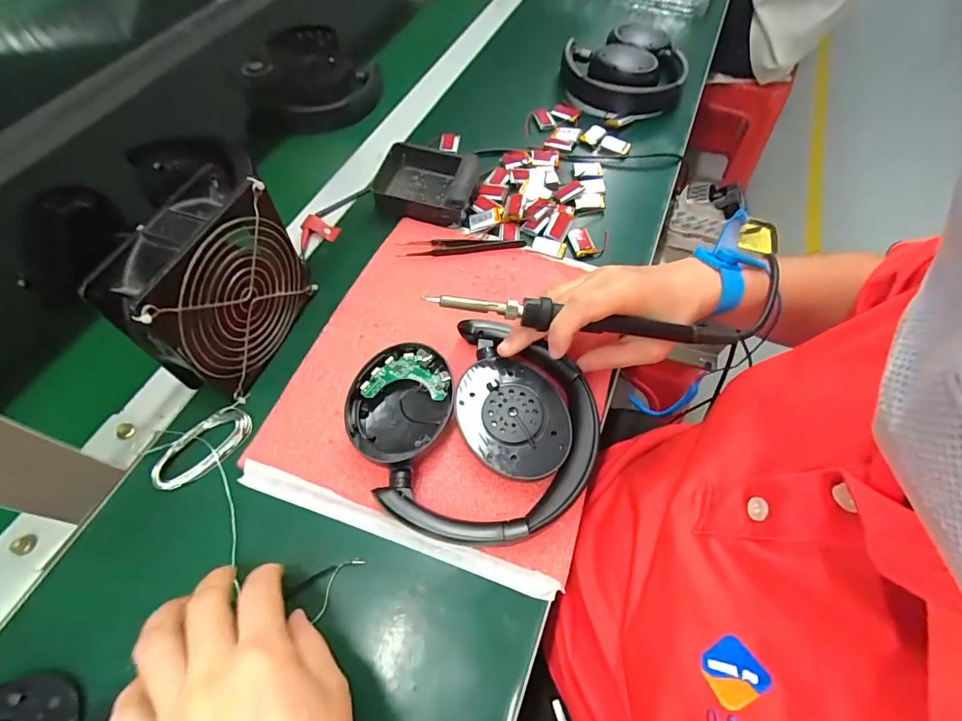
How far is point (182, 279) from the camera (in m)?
0.293
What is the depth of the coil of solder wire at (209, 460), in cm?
31.6
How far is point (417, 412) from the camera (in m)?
0.295
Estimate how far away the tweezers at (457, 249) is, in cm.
41.9
